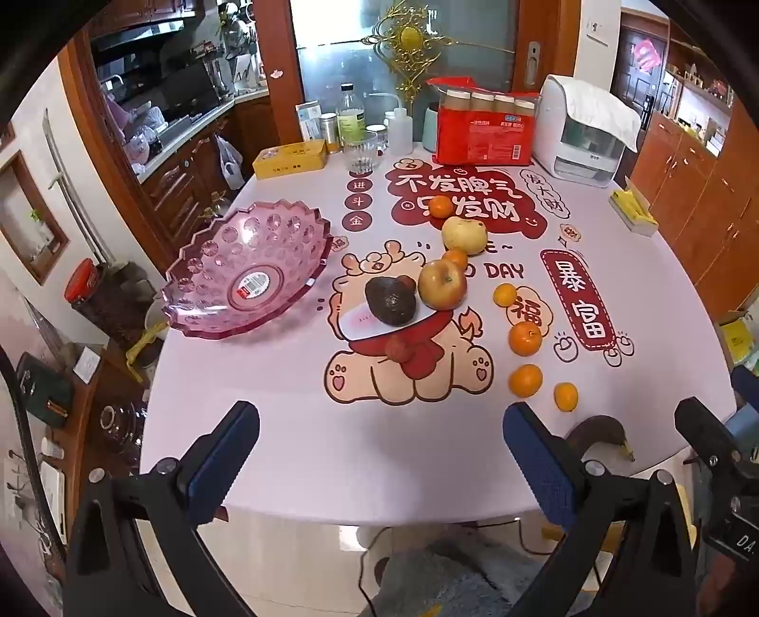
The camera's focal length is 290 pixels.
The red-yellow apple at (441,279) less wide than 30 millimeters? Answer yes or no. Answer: no
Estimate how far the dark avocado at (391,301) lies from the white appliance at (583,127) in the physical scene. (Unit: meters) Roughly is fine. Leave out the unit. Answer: 0.68
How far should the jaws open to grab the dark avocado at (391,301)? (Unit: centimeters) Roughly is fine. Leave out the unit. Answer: 6
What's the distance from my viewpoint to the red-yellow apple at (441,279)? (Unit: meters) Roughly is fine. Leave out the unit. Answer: 0.35
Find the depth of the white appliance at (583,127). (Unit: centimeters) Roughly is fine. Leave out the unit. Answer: 46
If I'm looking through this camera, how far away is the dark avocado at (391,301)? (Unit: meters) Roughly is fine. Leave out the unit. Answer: 0.34
